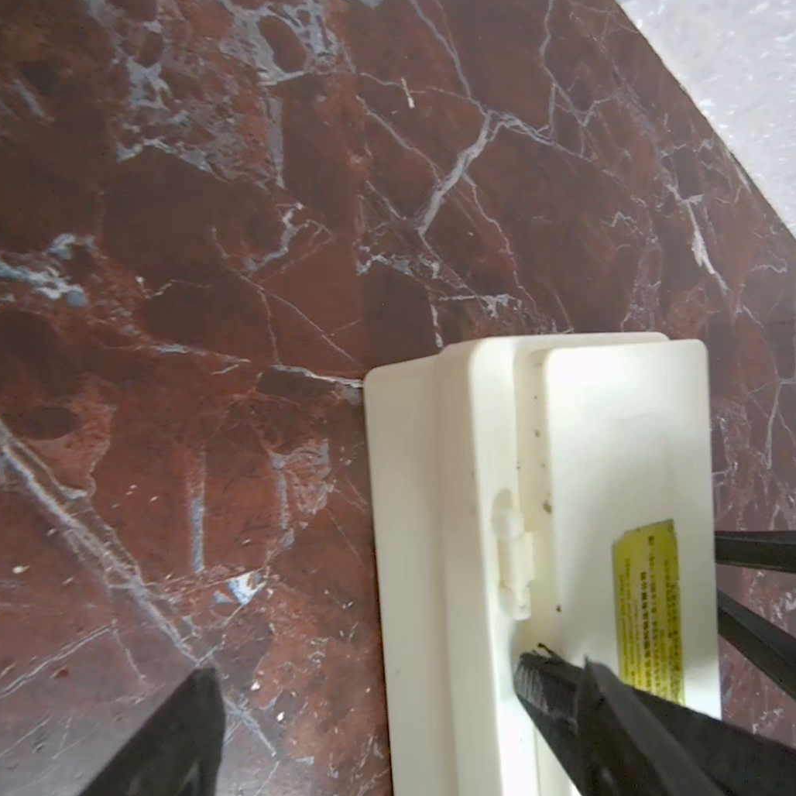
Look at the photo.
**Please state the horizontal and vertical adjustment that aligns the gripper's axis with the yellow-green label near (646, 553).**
Right: 7.7 cm; down: 2.6 cm.

